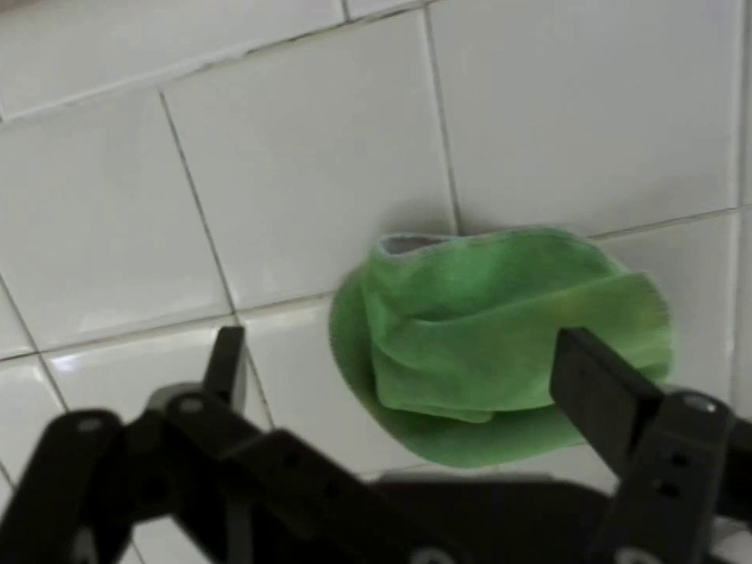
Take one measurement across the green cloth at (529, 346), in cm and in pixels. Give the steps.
Physical size ≈ 13.4 cm
Edges: (333, 356), (671, 339)
Apparent size = √((671 - 333)² + (356 - 339)²) = 338 px
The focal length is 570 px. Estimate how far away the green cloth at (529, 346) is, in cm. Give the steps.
Depth = focal length · physical size / apparent size = 570 · 13.4 / 338 = 22.6 cm
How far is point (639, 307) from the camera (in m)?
0.218
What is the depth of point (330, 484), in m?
0.086
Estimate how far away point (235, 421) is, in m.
0.110
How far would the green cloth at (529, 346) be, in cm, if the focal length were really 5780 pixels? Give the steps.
Depth = focal length · physical size / apparent size = 5780 · 13.4 / 338 = 229.1 cm
